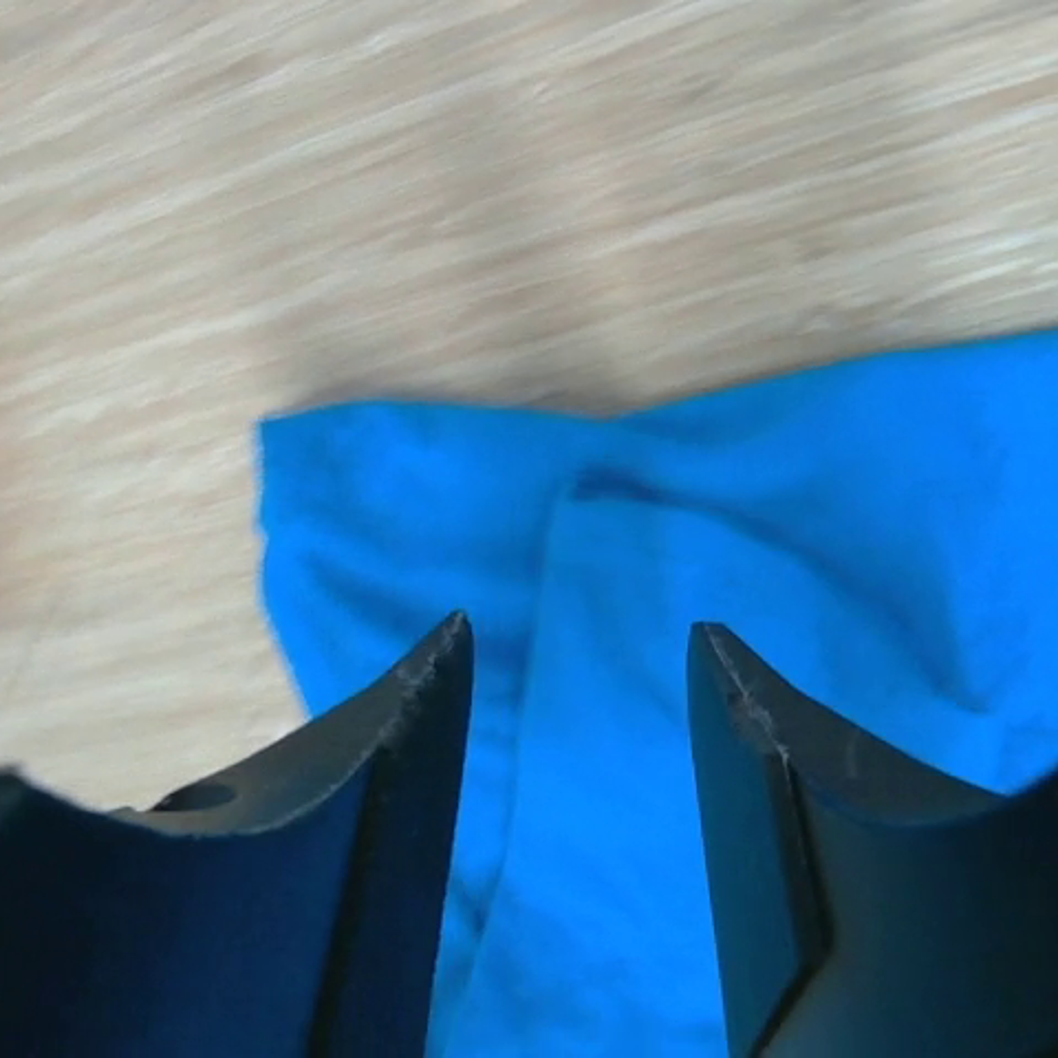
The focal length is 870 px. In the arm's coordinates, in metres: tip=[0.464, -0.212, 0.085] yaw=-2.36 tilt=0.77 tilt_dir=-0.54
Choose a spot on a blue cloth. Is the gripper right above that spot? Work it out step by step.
Blue cloth: at (1023, 552)
Where the gripper would land: (642, 581)
Error right in the picture ~ 0.083 m
Error up in the picture ~ 0.010 m
Picture right, in the arm's axes = (cos(yaw), sin(yaw)) = (cos(-2.36), sin(-2.36)) = (-0.710, -0.704)
Picture up, in the arm's axes = (-sin(yaw), cos(yaw)) = (0.704, -0.710)
Move = error right * picture right + error up * picture up = 0.083 * (-0.710, -0.704) + 0.010 * (0.704, -0.710) = (-0.052, -0.066) m
Goal = tip + move = (0.464, -0.212) + (-0.052, -0.066) = (0.412, -0.278) m
Distance to move = sqrt((-0.052)**2 + (-0.066)**2) = 0.084 m
Lined up (within 0.02 m)? 0.084 >= 0.02, so no
